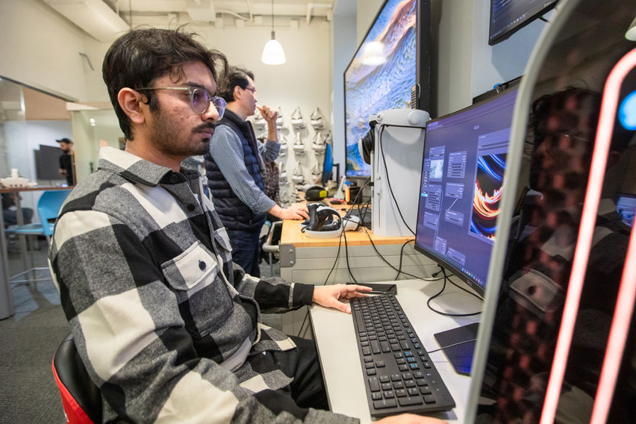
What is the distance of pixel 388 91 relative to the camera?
1660 mm

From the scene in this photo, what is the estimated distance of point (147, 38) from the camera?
0.78 meters

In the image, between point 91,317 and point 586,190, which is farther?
point 91,317

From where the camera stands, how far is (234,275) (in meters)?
0.99

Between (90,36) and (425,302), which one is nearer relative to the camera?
(425,302)

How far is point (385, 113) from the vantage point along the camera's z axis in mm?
1077

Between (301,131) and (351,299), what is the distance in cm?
445

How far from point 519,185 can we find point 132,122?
88 cm

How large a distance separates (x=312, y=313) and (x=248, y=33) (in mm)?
5315

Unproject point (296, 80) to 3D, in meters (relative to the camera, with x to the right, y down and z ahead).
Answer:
(-0.36, -2.18, 4.98)

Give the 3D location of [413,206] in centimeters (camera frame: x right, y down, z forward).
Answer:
(38, -2, 118)

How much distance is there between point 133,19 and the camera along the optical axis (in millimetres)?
4868

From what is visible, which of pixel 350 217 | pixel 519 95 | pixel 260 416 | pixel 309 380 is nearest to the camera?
pixel 519 95

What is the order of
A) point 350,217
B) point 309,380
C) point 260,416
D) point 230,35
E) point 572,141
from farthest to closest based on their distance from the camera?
point 230,35 → point 350,217 → point 309,380 → point 260,416 → point 572,141

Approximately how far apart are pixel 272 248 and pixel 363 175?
77 cm

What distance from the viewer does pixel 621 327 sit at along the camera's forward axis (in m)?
0.24

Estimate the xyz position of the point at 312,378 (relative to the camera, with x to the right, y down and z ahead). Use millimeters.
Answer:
(-16, 461, 825)

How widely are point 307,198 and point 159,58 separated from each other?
178cm

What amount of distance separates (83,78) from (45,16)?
1.03 metres

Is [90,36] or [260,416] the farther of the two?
[90,36]

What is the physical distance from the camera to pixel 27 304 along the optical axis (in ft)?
8.33

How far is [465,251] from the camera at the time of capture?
0.71 m

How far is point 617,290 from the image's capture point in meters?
0.24
